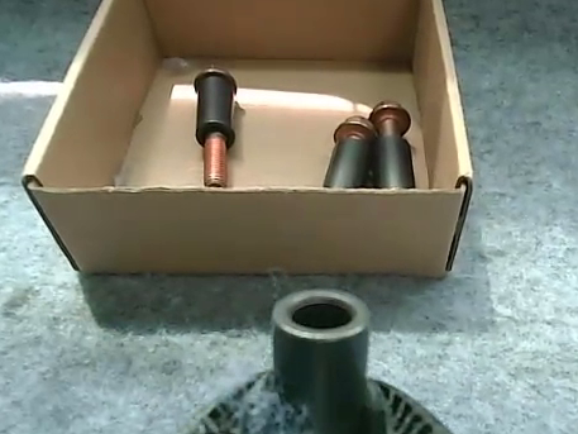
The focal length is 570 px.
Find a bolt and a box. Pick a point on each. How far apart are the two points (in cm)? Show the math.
Bolt: at (214, 85), depth ~ 27.2 cm
Box: at (315, 49), depth ~ 31.1 cm
Difference across the image ~ 5.6 cm
Depth difference = 31.1 - 27.2 = 3.9 cm
Total distance = sqrt(difference across the image**2 + depth difference**2) = sqrt(5.6**2 + 3.9**2) = 6.8 cm
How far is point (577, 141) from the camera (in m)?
0.283
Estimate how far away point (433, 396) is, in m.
0.201
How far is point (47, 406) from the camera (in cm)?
19.6
